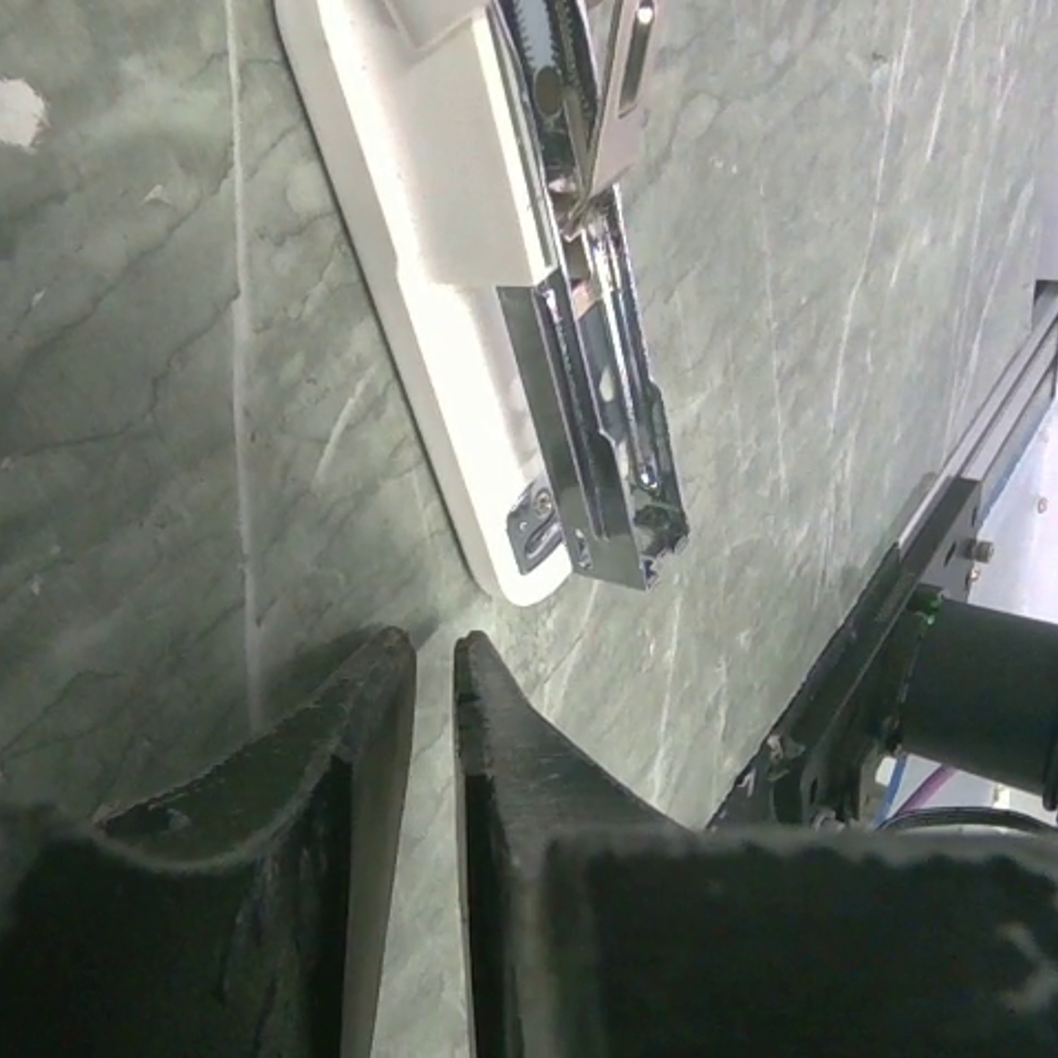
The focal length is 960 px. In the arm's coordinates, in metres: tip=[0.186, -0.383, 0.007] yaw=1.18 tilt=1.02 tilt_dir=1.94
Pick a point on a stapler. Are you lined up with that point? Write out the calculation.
Stapler: pixel (472, 98)
Going straight down, the gripper lands at: (397, 638)
Gap right in the picture: about -0.014 m (measured parallel to the ground, though from here the point appears right of the landing spot)
Gap up in the picture: about 0.075 m
Picture right, in the arm's axes = (cos(yaw), sin(yaw)) = (cos(1.18), sin(1.18)) = (0.381, 0.925)
Picture up, in the arm's axes = (-sin(yaw), cos(yaw)) = (-0.925, 0.381)
Move = gap right * picture right + gap up * picture up = -0.014 * (0.381, 0.925) + 0.075 * (-0.925, 0.381) = (-0.075, 0.016) m
Target = tip + move = (0.186, -0.383) + (-0.075, 0.016) = (0.111, -0.367) m
Length of the move = sqrt((-0.075)^2 + 0.016^2) = 0.077 m
Lined up (within 0.02 m)? 0.077 >= 0.02, so no
